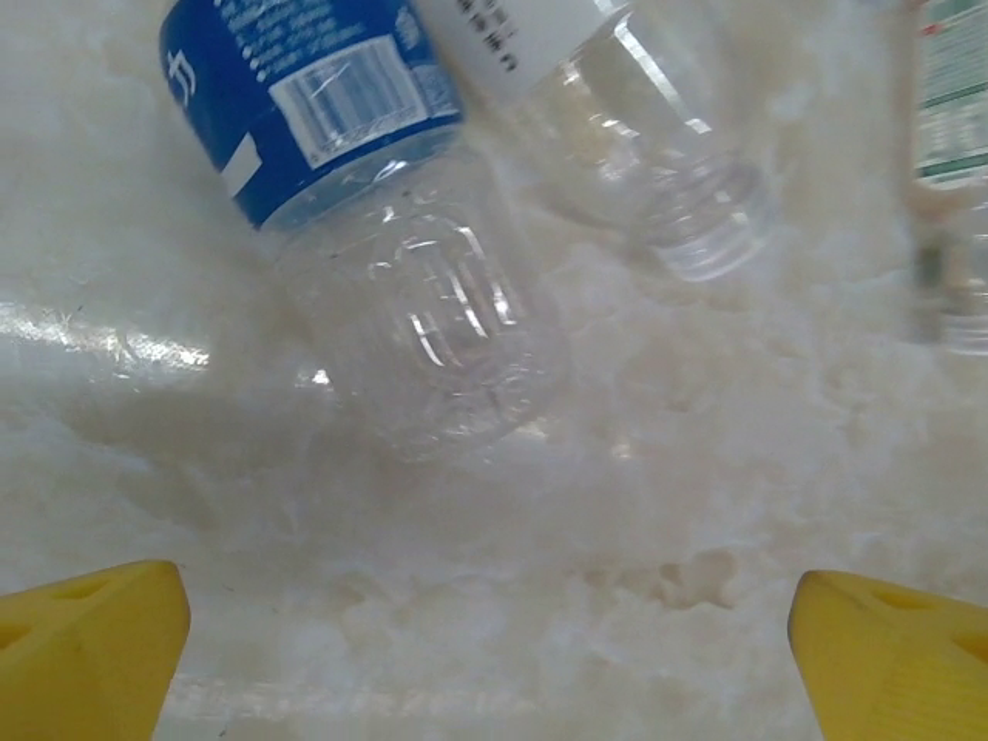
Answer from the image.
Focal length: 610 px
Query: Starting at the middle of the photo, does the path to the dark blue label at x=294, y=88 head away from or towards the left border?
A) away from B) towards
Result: B
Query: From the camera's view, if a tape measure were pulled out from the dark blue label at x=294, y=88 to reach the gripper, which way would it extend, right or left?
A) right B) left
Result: A
